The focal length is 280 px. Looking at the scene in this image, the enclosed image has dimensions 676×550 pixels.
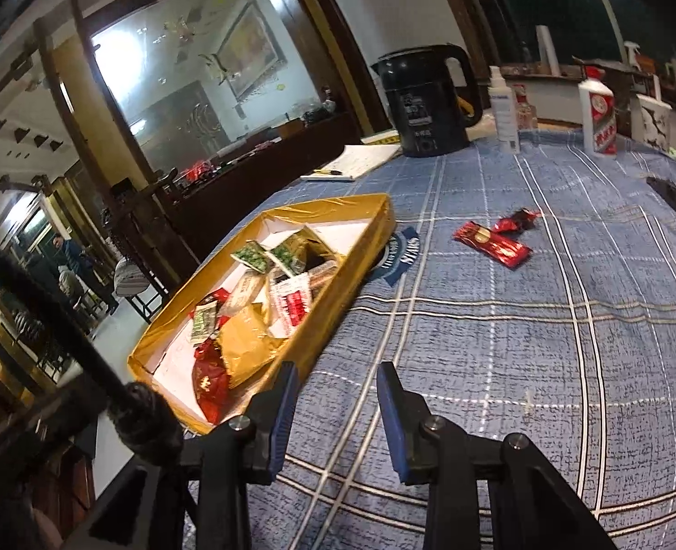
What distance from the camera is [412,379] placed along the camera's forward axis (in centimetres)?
17.9

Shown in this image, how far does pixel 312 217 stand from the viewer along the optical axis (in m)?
0.409

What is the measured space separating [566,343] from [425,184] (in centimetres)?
33.4

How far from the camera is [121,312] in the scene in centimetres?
284.5

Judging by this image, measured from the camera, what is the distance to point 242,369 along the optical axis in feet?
0.702

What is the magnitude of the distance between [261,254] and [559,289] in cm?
32.7

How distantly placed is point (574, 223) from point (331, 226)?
321 millimetres

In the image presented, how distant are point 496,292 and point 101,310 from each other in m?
4.967

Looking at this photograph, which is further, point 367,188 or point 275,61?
point 275,61

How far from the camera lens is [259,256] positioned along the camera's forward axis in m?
0.343

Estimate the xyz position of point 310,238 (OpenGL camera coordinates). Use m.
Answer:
(-0.028, 0.037, -0.288)

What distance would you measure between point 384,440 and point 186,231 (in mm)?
1394

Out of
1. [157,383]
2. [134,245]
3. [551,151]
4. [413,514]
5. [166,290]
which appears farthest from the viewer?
[166,290]

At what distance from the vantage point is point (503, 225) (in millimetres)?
250

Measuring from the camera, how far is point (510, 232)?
0.843 ft

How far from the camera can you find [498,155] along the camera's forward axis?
423 millimetres

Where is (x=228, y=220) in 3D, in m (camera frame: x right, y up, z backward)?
(-0.566, 0.286, -1.375)

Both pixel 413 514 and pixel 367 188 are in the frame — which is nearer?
pixel 413 514

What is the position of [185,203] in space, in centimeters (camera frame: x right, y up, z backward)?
(-74.6, 36.3, -121.7)

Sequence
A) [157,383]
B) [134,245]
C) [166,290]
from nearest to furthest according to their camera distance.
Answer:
[157,383], [134,245], [166,290]

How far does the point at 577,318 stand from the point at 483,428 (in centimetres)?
11.5

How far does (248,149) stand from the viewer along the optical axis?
1.497 metres

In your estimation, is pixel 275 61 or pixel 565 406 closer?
pixel 565 406
